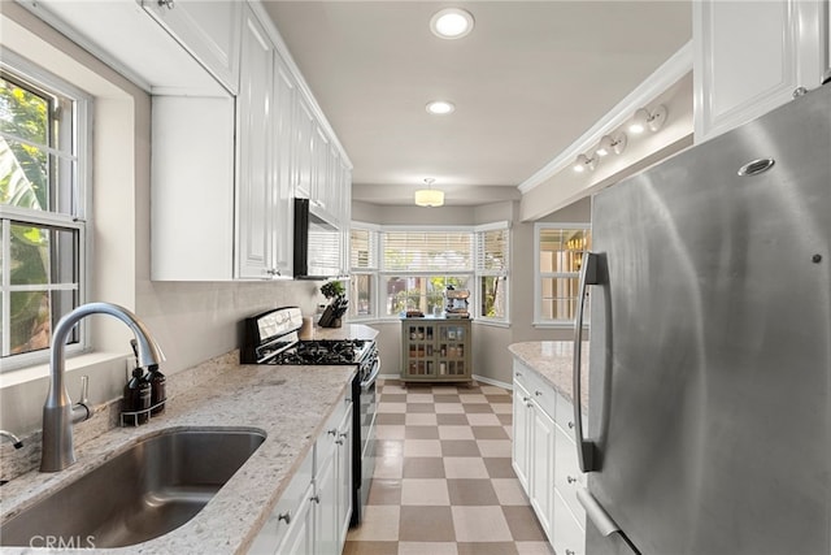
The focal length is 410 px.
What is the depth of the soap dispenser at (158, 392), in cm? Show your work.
Endpoints: (154, 364), (160, 413)
Real size ≈ 16.8 cm
Apparent size = √((160 − 154)² + (413 − 364)²) = 49 px
Depth = focal length × real size ÷ apparent size = 410 × 16.8 ÷ 49 = 140.6 cm
